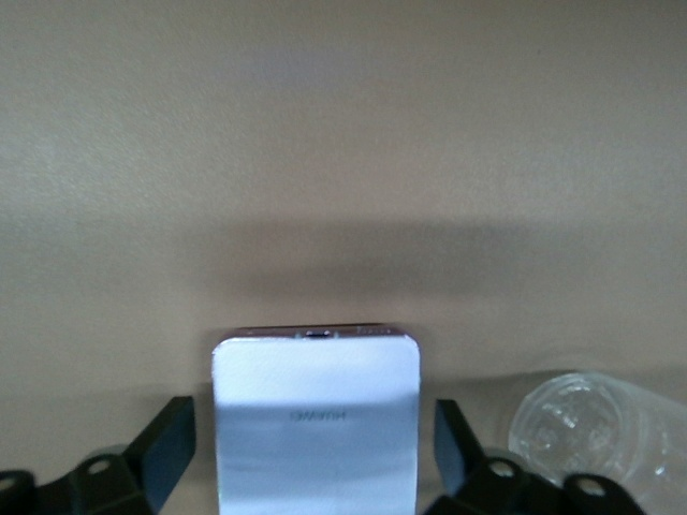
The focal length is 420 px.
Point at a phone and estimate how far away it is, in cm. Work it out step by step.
Position in the image: (318, 402)
Opposite edges: (216, 419), (418, 419)
Size in the image = 418 - 216 = 202 px
Physical size ~ 7.4 cm
Distance = focal length * physical size / size in the image = 420 * 7.4 / 202 = 15.4 cm
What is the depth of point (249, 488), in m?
0.15
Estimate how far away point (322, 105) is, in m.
0.16
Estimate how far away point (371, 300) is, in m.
0.17
